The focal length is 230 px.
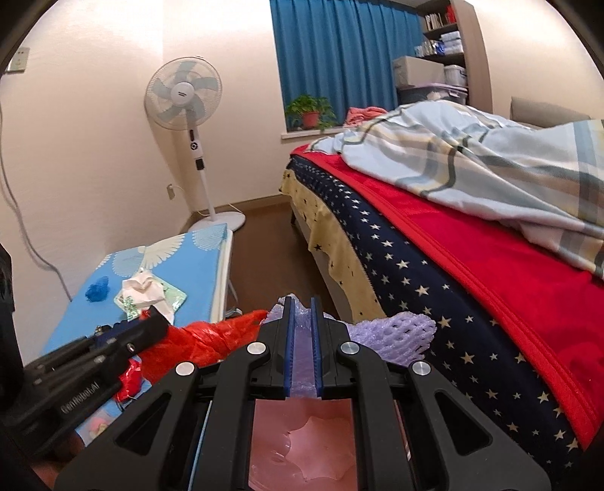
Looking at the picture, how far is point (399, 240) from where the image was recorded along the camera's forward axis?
0.260 metres

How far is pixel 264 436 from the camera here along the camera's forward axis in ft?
1.014

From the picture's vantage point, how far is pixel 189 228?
4.792 feet

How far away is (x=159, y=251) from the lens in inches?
21.77

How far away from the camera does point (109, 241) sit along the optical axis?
609 mm

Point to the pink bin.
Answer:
[302, 442]

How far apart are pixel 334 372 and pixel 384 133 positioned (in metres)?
0.560

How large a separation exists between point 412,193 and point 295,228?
3.401 ft

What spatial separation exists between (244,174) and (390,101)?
1723mm

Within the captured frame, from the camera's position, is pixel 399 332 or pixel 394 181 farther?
pixel 394 181

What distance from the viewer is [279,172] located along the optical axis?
158.5cm

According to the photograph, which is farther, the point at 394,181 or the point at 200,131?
the point at 200,131

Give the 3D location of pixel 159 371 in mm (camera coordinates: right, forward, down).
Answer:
(-109, 134, 94)

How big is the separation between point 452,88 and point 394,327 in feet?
7.939

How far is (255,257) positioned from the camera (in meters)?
1.144

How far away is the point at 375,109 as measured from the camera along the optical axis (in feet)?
4.972

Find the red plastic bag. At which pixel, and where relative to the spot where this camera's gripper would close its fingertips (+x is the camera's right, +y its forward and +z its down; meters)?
[200, 344], offset (-0.078, 0.025, 0.036)

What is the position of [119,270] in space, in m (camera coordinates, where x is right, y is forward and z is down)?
(-0.504, 0.495, 0.063)

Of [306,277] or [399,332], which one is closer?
[399,332]
